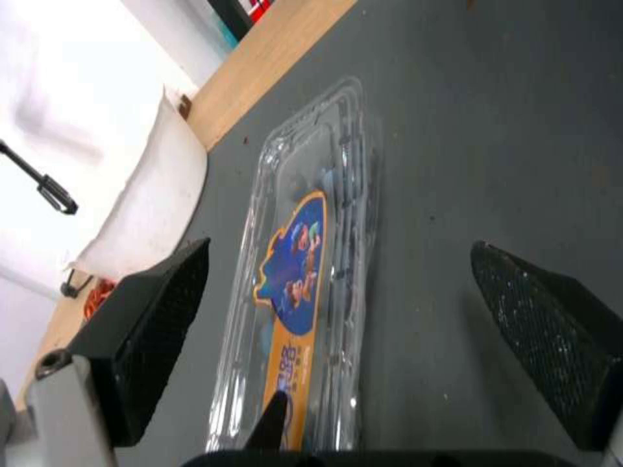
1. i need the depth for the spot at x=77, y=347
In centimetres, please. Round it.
7 centimetres
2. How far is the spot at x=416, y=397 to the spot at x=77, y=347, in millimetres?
138 millimetres
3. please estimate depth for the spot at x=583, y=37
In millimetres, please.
166 millimetres
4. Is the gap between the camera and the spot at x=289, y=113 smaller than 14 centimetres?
Nope
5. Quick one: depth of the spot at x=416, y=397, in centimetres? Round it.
15 centimetres
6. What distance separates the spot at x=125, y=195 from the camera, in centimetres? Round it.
34 centimetres
